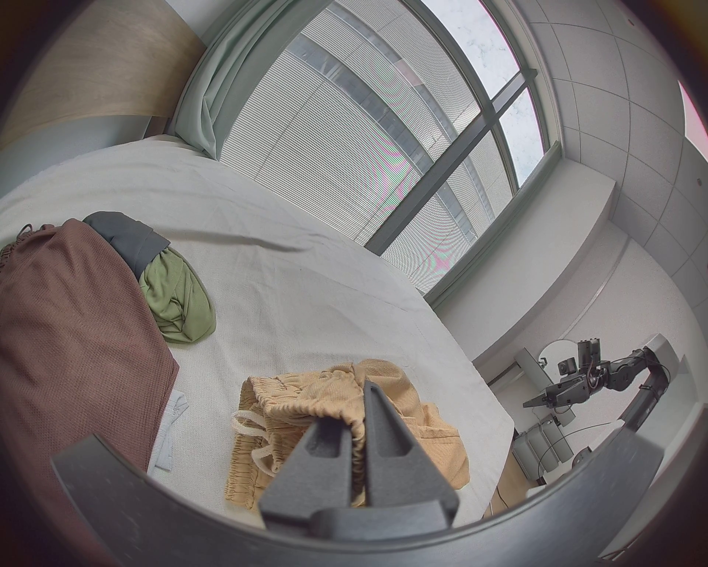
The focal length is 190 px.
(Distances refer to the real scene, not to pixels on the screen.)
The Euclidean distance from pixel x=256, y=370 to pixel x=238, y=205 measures 547 millimetres.
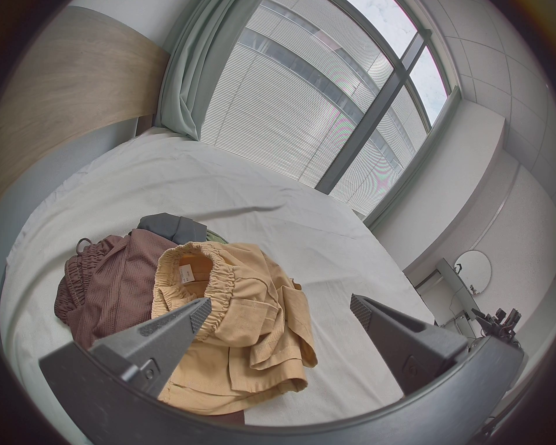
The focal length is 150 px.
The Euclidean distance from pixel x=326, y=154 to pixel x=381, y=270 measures 1111 millimetres.
